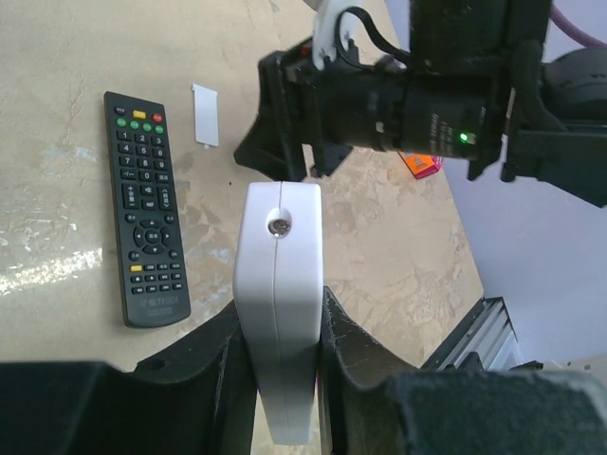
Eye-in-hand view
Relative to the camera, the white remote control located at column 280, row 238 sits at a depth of 8 centimetres.
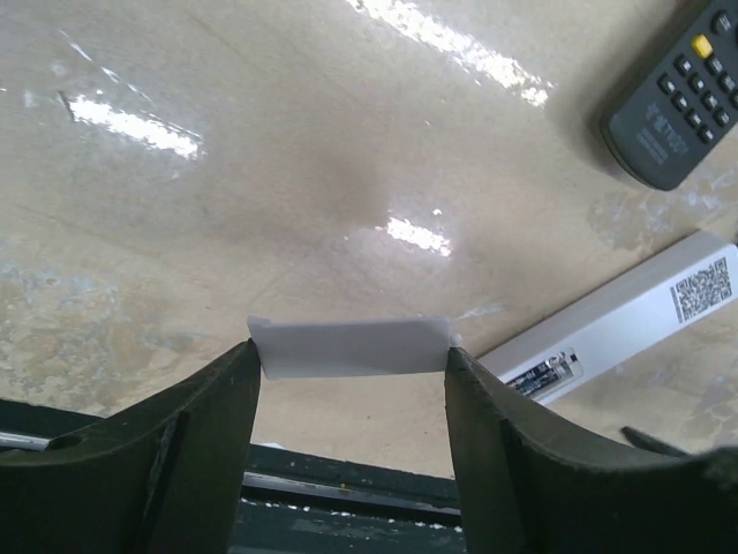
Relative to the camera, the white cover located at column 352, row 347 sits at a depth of 14 centimetres.
